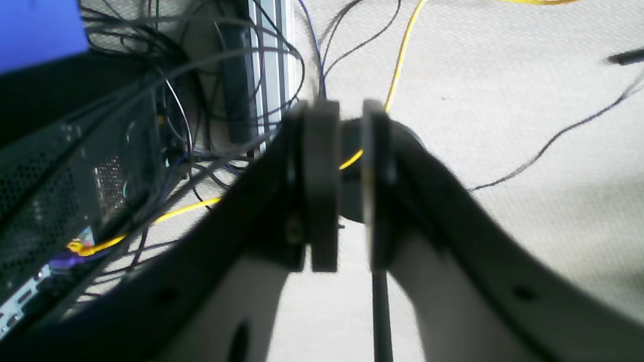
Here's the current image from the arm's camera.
> For my depth test, please say which of the spot at pixel (213, 93) and the computer case at (7, 200) is the farther object.
(1) the spot at pixel (213, 93) (2) the computer case at (7, 200)
(1)
> Give the 3D distance separating the computer case at (7, 200) and the spot at pixel (84, 91).
(1) 0.173 meters (2) 0.303 meters
(1)
> Please tell me the depth of the spot at pixel (186, 208) as seen from the camera.
(1) 2.028 meters (2) 3.324 meters (3) 0.755 meters (4) 1.237 meters
(3)
> How long would a straight line from the spot at pixel (213, 93) to the spot at pixel (500, 189) be?
(1) 0.544 meters (2) 0.345 meters
(1)
